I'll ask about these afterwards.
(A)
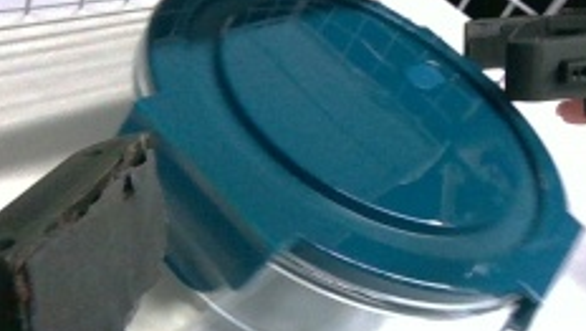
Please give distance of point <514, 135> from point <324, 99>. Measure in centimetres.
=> My estimate is 8.3 centimeters.
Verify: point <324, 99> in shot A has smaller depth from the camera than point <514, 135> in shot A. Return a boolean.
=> true
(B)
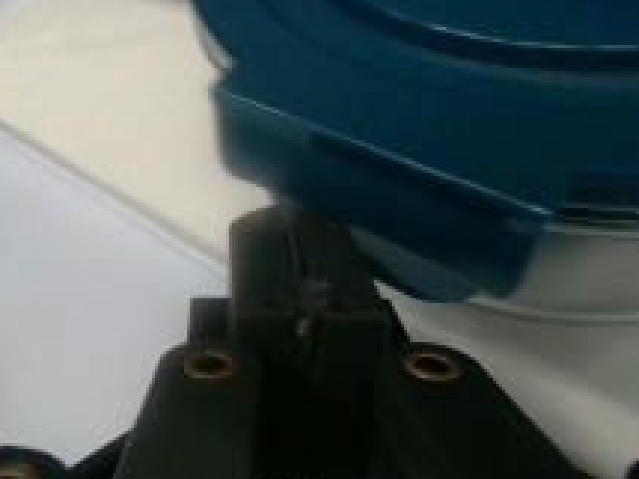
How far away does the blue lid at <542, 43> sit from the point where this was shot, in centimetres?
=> About 9.0 centimeters.
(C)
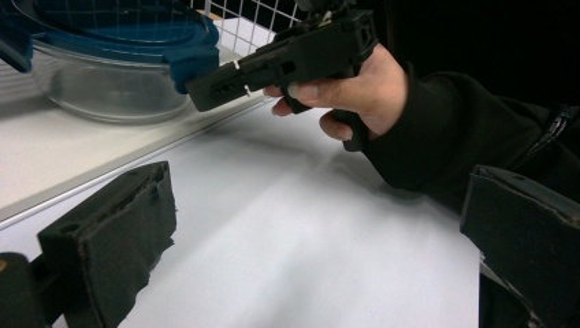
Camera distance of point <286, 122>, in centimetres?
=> 34.4 centimeters or so.
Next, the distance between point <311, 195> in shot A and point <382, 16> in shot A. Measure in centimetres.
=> Approximately 11.2 centimeters.
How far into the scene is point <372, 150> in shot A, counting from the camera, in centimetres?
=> The depth is 17.0 centimeters.
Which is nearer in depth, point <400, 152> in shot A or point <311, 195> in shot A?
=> Closer: point <311, 195> in shot A
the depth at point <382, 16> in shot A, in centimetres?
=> 22.7 centimeters, roughly.
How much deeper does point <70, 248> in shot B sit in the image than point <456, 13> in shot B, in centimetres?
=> Estimated 9.2 centimeters.
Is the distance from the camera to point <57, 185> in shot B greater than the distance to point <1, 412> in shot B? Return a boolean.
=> true
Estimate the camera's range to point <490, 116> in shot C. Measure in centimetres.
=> Its depth is about 23.5 centimeters.
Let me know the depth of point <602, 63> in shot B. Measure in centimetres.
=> Maybe 8.9 centimeters.
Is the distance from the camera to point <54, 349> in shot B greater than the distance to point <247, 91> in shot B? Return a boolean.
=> true
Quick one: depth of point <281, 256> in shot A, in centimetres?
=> About 13.0 centimeters from the camera.
